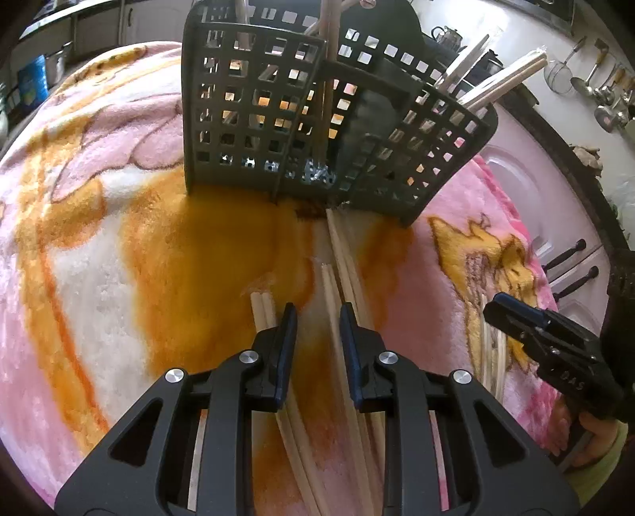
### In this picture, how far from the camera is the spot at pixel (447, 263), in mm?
188 millimetres.

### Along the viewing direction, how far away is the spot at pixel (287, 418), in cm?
10 centimetres.

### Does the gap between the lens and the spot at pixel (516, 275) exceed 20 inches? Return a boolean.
False

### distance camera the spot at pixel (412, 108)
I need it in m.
0.11 metres.

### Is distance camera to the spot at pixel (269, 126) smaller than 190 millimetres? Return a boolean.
True

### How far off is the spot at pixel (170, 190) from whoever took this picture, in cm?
14 centimetres.

